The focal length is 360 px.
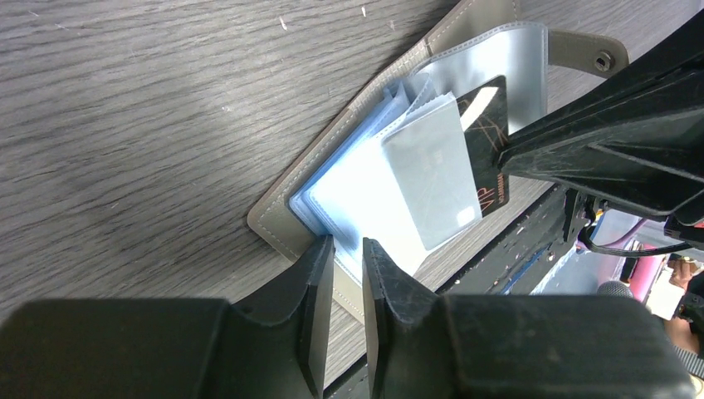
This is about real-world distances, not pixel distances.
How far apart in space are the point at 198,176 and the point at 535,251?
331 millimetres

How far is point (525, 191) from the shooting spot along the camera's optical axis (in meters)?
0.28

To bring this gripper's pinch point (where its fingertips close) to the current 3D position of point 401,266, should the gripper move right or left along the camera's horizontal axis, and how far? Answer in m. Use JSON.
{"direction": "right", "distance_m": 0.027}

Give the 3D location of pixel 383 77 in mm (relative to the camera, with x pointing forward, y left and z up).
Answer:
(145, -13, 50)

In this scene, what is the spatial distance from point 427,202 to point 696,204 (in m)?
0.12

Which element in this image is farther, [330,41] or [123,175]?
[330,41]

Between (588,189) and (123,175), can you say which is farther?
(588,189)

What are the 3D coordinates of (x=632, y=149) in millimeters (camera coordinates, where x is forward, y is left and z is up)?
(148, -117, 21)

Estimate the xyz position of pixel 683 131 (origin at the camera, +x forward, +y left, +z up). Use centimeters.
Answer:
(14.0, -13.1, 2.7)

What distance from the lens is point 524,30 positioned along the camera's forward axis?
136 millimetres

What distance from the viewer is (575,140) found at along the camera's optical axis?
148mm

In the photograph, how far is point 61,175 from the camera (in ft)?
0.29

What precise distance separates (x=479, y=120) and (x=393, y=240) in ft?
0.21

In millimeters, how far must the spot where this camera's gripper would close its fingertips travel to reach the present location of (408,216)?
32

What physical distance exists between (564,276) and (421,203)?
1.251 feet

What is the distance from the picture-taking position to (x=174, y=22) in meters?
0.10

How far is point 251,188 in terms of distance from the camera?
0.12 meters

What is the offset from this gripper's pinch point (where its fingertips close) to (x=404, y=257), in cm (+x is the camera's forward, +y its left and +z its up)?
(2.2, -2.8, -0.9)

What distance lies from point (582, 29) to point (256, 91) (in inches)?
10.35

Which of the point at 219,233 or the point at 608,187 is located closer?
the point at 219,233

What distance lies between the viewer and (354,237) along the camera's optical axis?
0.489ft

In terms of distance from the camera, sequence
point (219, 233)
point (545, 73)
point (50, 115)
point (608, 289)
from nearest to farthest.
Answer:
point (50, 115) < point (219, 233) < point (545, 73) < point (608, 289)

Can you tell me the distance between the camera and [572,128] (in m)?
0.15

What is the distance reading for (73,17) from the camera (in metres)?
0.08

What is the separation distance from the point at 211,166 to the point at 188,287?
0.139ft

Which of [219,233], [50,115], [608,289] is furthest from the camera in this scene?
[608,289]

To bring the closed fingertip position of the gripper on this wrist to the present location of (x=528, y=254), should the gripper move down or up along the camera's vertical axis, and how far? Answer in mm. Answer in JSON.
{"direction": "down", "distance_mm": 33}
